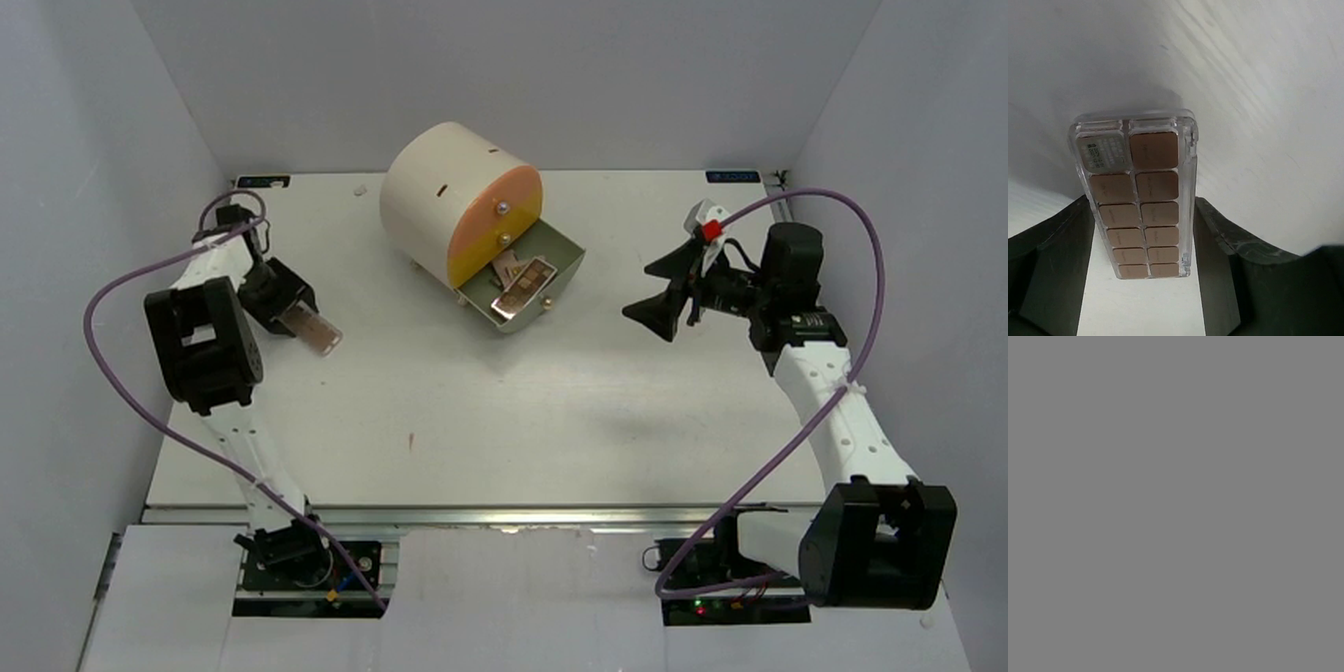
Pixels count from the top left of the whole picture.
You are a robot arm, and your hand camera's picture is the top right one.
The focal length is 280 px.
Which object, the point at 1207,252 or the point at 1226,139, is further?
the point at 1226,139

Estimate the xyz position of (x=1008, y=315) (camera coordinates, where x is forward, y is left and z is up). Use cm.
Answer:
(6.2, 4.0, -3.5)

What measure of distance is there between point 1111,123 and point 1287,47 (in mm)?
77

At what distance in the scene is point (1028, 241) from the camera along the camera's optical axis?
0.260 feet

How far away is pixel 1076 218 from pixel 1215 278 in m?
0.06

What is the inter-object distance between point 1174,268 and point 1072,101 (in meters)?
0.11

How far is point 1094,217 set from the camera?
131mm

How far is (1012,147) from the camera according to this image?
0.11m

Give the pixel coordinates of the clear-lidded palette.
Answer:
[1134, 196]

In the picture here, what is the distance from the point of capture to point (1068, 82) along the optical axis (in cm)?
9.8

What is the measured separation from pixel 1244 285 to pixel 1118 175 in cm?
6.8

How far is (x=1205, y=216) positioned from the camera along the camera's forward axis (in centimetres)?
11.2

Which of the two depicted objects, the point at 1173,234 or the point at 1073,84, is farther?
the point at 1173,234

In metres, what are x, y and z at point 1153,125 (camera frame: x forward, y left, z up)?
(0.101, 0.008, 0.016)

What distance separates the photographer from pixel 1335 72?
129 millimetres

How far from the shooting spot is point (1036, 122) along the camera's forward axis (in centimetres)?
10.5

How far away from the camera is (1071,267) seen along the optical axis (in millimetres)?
100
